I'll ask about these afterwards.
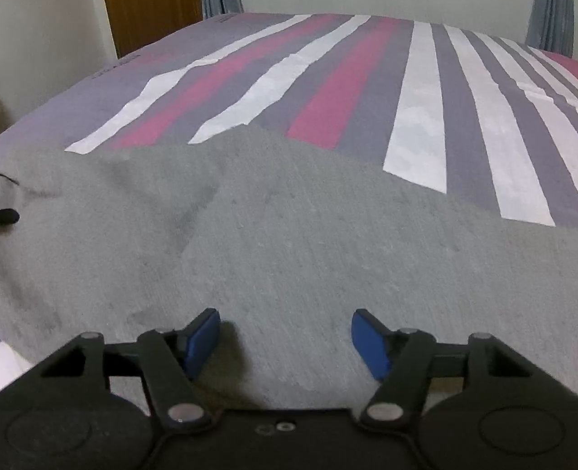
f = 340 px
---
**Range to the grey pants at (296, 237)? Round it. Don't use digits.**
twenty-two centimetres

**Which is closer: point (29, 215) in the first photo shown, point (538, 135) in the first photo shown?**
point (29, 215) in the first photo shown

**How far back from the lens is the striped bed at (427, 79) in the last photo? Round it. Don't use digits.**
forty-five centimetres

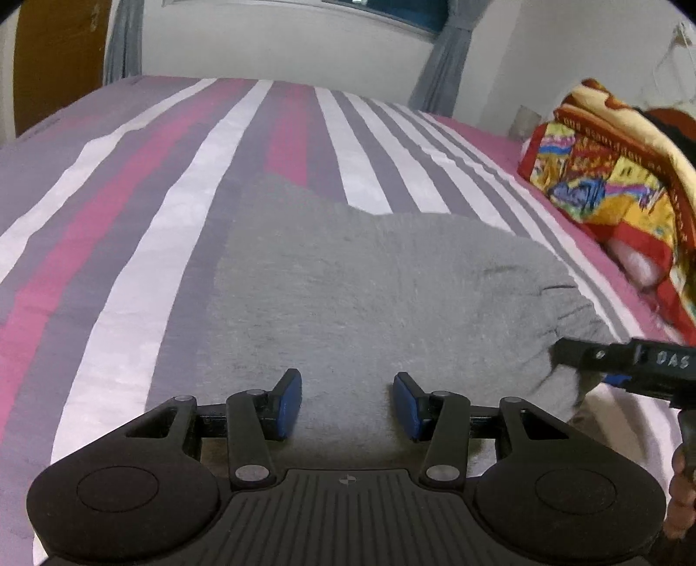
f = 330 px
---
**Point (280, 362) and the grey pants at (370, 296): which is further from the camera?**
the grey pants at (370, 296)

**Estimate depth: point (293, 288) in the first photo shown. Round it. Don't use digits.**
nineteen centimetres

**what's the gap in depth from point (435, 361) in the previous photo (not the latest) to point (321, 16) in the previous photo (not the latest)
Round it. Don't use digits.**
eighty-seven centimetres

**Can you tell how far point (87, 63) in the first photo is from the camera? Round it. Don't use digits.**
one hundred ninety-four centimetres

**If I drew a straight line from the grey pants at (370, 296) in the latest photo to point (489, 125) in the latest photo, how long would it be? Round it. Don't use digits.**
two hundred twenty-two centimetres

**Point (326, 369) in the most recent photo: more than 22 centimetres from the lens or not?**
nope

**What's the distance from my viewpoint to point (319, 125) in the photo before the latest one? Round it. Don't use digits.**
thirty-four centimetres

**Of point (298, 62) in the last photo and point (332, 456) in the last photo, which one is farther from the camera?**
point (298, 62) in the last photo

